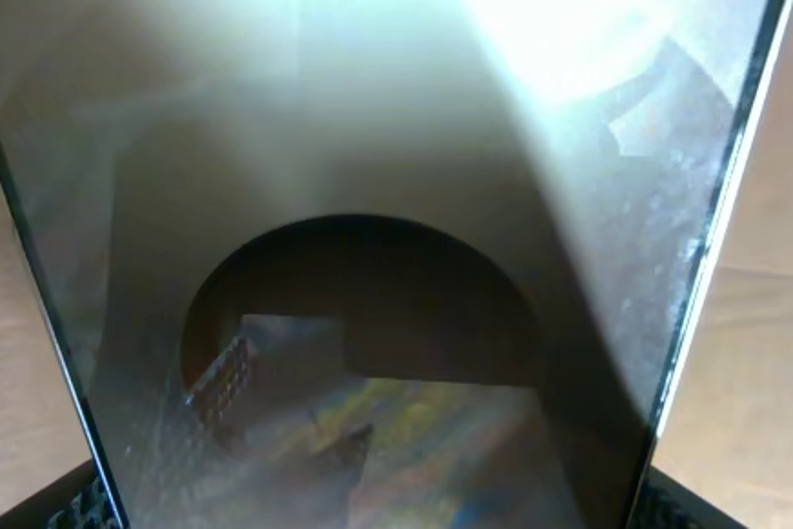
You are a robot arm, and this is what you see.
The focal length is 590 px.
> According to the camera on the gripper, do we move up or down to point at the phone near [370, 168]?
Up
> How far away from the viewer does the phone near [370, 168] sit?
Roughly 0.065 m
